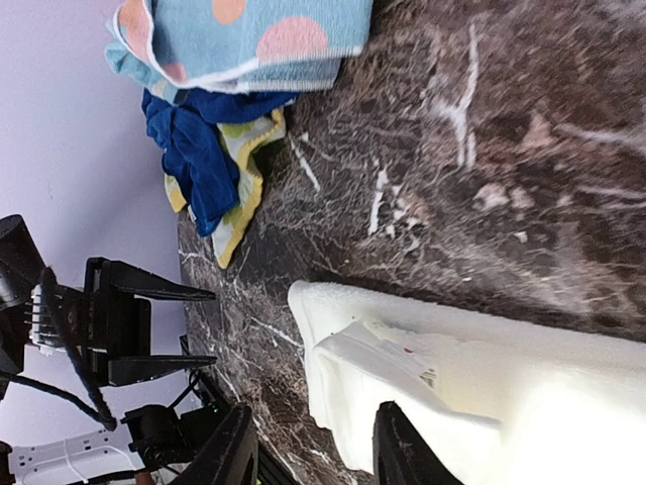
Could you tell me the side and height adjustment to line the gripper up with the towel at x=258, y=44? 3.4 cm left, then 11.6 cm up
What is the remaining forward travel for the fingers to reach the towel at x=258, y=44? about 15.7 cm
